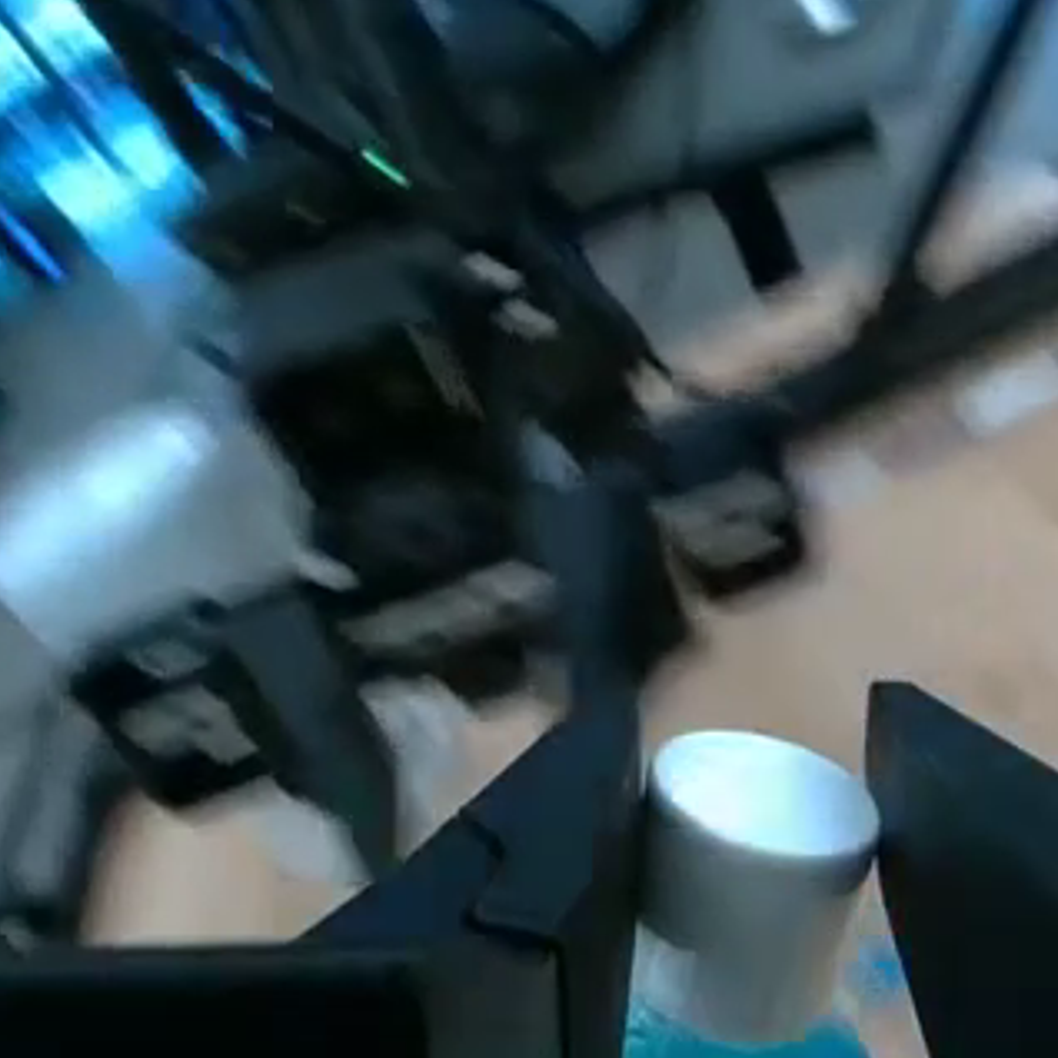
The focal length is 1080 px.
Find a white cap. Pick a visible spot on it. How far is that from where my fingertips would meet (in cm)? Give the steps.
Where the fingertips would meet: at (754, 721), depth ≈ 11.0 cm
White cap: at (760, 816), depth ≈ 9.2 cm
Forward = object depth - fingertip depth = 9.2 - 11.0 = -1.8 cm
Right of the fingertips ≈ -0.1 cm
Down from the fingertips ≈ 0.5 cm
Distance = √(forward² + right² + down²) = √((-1.8)² + (-0.1)² + 0.5²) = 1.9 cm
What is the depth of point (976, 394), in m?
0.591
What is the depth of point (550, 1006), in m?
0.058
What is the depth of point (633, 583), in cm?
24.4
